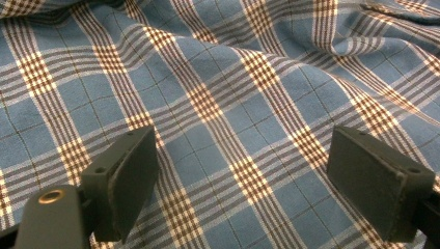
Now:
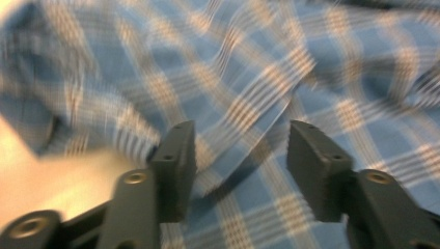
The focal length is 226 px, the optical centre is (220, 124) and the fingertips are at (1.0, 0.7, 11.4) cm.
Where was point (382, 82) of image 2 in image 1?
[299, 24]
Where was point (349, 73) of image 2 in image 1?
[254, 17]
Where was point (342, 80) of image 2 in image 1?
[248, 28]
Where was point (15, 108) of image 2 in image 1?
out of view
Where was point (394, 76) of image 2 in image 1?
[315, 17]
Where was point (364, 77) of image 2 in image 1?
[275, 20]
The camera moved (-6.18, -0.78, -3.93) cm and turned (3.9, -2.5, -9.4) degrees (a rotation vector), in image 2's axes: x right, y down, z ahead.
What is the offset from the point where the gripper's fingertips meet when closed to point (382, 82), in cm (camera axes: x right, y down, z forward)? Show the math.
Same point in image 1: (299, 24)
Lens distortion: small
Without the rotation = (299, 24) rotated by (-3.9, 2.5, 9.4) degrees = (322, 55)
Shift in x = 322 - 382 = -60 px
Pixels from centre = 322 - 220 = 102 px
Depth = (focal length × move right - pixels from centre × move ahead) / shift = (226 × (-6.18) - 102 × (-3.93)) / (-60) = (-1396.68 - (-400.86)) / (-60) = -995.82 / (-60) = 16.6 cm
Right of the camera ≈ 12.1 cm
Down from the camera ≈ -3.1 cm
From the fingertips = (right, down, depth) - fingertips = (12.1, -3.1, 16.6) - (1.0, 0.7, 11.4) = (11.1, -3.8, 5.2) cm
If I closed now, would that point be between the fingertips? no
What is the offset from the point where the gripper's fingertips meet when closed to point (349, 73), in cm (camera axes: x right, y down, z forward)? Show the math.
Same point in image 1: (254, 17)
Lens distortion: small
Without the rotation = (254, 17) rotated by (-3.9, 2.5, 9.4) degrees = (279, 42)
Shift in x = 279 - 349 = -70 px
Pixels from centre = 279 - 220 = 59 px
Depth = (focal length × move right - pixels from centre × move ahead) / shift = (226 × (-6.18) - 59 × (-3.93)) / (-70) = (-1396.68 - (-231.87)) / (-70) = -1164.81 / (-70) = 16.6 cm
Right of the camera = (x - centre x) × depth / focal length = (349 - 220) × 16.6 / 226 = 9.5 cm
Down from the camera = (y - centre y) × depth / focal length = (73 - 124) × 16.6 / 226 = -3.7 cm
From the fingertips = (right, down, depth) - fingertips = (9.5, -3.7, 16.6) - (1.0, 0.7, 11.4) = (8.5, -4.4, 5.2) cm
If I closed now, would that point be between the fingertips? no
